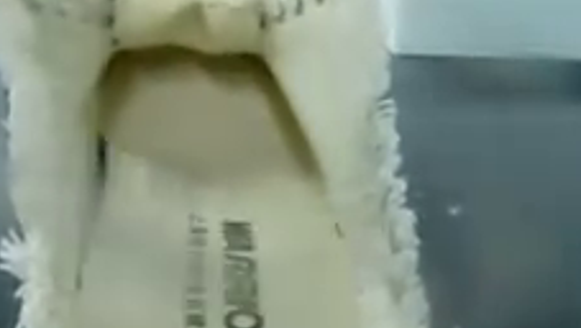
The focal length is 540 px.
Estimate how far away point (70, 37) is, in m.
0.13
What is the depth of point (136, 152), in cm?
14.9
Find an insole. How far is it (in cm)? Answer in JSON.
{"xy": [218, 311], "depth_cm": 11.9}
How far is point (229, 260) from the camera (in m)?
0.13
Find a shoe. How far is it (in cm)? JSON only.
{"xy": [213, 252], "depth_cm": 13.2}
